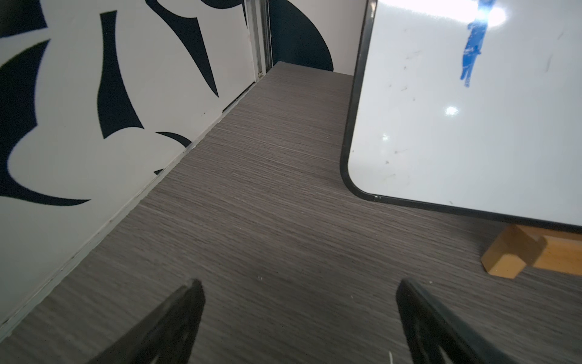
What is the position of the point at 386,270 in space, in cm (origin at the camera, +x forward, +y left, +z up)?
(16.3, -7.5, -7.0)

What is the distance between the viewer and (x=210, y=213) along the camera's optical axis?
7.92 inches

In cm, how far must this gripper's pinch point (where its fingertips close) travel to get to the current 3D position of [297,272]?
6.9

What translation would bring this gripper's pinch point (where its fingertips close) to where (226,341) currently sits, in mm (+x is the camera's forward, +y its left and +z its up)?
(36, 44, -50)

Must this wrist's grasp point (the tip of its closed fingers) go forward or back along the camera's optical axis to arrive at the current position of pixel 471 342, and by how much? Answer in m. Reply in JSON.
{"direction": "back", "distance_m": 0.034}

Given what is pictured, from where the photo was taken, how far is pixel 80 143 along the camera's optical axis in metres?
0.20

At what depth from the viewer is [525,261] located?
0.14 m

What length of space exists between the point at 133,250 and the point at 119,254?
0.01 metres

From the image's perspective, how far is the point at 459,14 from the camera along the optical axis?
0.347 feet

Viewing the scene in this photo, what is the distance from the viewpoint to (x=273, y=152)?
0.856 ft

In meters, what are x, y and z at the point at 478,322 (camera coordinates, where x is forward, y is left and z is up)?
(0.142, -0.130, -0.096)

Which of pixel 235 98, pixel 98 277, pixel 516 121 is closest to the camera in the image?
pixel 516 121

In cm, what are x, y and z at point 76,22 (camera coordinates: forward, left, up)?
(17.7, 19.0, 12.6)

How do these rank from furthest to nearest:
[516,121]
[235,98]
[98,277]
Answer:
[235,98] > [98,277] > [516,121]

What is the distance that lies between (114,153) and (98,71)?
3.10 inches

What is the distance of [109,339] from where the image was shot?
13.4cm

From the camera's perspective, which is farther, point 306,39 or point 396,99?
point 306,39

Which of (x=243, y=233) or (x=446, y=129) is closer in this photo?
(x=446, y=129)

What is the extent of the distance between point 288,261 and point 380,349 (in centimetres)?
8.0

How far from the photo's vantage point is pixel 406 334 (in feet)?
0.28

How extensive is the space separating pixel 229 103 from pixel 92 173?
0.23 m

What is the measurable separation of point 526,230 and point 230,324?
0.684 ft

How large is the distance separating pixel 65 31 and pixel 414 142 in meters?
0.29

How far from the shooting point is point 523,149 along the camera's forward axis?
0.12m

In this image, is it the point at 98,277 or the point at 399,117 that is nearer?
the point at 399,117

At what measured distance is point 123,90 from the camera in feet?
0.73

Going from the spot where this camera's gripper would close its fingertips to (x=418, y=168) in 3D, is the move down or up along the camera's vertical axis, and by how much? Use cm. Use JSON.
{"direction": "up", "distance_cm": 5.6}
